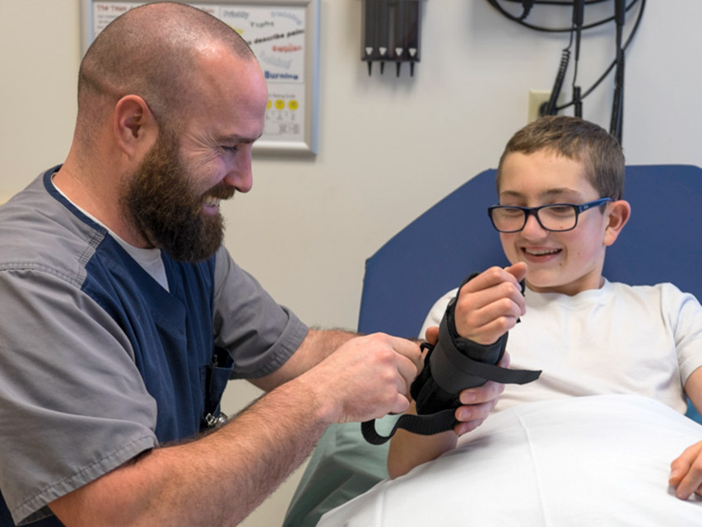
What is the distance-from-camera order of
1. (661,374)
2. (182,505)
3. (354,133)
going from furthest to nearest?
1. (354,133)
2. (661,374)
3. (182,505)

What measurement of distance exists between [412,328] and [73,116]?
107cm

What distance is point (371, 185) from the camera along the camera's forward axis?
2001 mm

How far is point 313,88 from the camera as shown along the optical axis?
193 centimetres

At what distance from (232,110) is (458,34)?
99 centimetres

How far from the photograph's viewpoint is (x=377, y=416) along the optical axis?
1040 mm

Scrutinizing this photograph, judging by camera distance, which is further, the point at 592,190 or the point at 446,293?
the point at 446,293

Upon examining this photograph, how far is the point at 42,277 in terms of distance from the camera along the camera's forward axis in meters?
0.92

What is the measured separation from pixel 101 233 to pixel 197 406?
35cm

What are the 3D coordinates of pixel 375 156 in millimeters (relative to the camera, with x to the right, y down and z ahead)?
(64, -276, 1985)

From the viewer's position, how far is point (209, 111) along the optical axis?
1.11 metres

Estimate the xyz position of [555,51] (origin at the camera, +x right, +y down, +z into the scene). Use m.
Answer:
(0.52, -0.54, 1.93)

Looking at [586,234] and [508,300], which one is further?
[586,234]

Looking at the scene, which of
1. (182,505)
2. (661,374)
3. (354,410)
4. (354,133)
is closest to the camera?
(182,505)

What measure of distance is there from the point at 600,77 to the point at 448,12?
416 mm

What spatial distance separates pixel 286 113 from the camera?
76.9 inches

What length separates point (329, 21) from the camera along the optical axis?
1.93m

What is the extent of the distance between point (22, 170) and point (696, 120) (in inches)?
69.0

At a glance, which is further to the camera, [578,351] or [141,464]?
[578,351]

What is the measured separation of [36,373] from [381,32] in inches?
51.3

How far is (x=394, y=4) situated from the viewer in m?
1.87

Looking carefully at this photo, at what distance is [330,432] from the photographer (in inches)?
59.1

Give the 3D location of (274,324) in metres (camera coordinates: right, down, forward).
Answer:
(-0.14, 0.11, 1.44)
